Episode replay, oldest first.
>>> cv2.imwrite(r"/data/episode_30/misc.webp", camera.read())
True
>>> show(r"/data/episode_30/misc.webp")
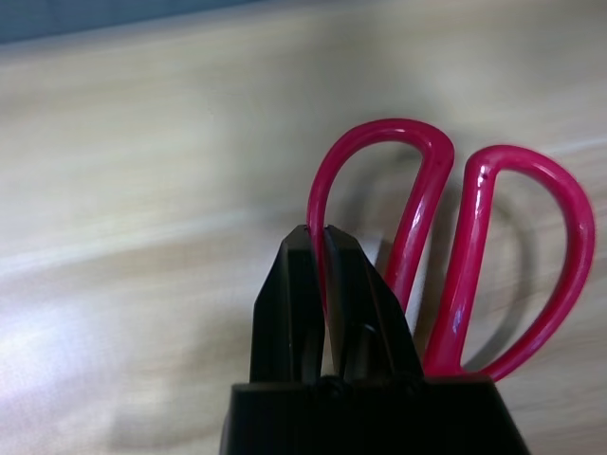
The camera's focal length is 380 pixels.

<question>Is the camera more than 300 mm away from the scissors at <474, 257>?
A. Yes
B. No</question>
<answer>B. No</answer>
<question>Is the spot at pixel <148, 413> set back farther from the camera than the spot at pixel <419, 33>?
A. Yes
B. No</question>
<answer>B. No</answer>
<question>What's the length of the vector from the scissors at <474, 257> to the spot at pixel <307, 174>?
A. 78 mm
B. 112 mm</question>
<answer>A. 78 mm</answer>
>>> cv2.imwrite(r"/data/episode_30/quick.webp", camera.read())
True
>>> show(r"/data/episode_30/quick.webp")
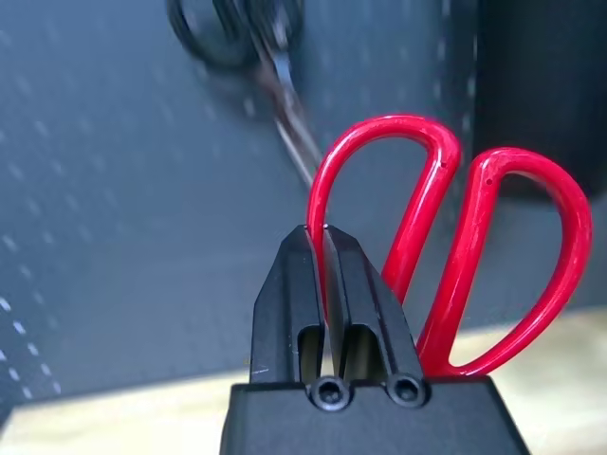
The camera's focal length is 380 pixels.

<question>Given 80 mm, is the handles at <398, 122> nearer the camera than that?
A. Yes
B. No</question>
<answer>B. No</answer>
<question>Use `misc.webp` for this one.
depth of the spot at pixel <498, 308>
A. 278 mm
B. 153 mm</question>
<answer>B. 153 mm</answer>
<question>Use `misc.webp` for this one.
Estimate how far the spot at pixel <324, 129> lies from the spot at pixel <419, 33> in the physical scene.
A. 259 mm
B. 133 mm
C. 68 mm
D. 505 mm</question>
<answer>C. 68 mm</answer>
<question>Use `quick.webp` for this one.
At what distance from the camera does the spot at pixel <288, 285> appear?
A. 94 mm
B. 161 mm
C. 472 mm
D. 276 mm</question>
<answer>A. 94 mm</answer>
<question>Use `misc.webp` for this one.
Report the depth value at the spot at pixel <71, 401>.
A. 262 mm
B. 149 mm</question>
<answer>B. 149 mm</answer>
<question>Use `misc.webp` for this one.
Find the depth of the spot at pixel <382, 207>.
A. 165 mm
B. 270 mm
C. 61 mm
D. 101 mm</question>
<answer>A. 165 mm</answer>
